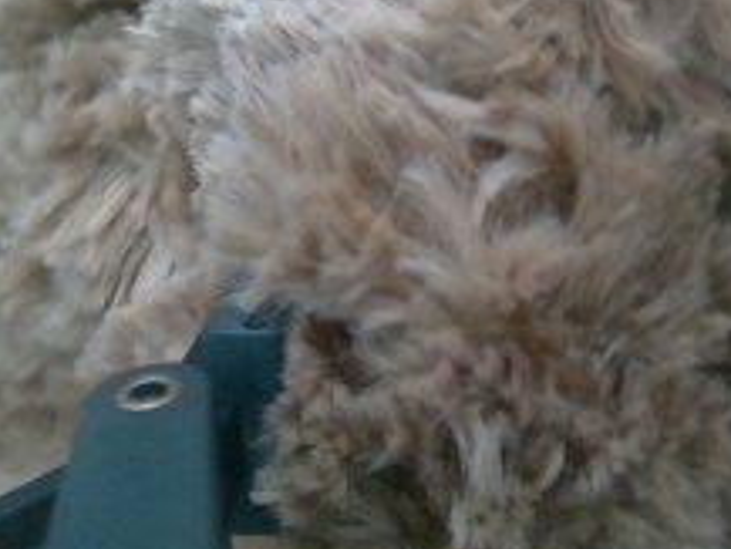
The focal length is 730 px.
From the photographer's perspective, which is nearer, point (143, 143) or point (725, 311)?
point (725, 311)

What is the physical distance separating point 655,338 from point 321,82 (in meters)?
0.043

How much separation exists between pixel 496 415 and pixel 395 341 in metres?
0.013

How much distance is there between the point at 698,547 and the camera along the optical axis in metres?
0.072

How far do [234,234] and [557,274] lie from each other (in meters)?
0.036

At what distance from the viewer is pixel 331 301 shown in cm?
7.8

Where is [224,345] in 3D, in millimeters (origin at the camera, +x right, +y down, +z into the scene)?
(-15, 7, 80)

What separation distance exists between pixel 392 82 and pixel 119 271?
0.054 m

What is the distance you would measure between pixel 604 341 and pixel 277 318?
0.034 m

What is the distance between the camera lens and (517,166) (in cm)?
7.2

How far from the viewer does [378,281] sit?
0.076m

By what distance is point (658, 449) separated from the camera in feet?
0.235

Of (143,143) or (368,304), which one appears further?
(143,143)

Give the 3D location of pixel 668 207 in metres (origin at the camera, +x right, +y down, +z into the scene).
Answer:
(0.030, -0.007, 0.069)

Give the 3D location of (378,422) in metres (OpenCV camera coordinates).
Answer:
(0.002, 0.015, 0.077)

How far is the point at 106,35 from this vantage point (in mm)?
120

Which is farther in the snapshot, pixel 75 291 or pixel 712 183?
pixel 75 291

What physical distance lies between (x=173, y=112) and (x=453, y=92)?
43 mm

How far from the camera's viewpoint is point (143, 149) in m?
0.110

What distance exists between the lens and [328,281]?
7.8cm

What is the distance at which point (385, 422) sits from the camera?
7.6 centimetres
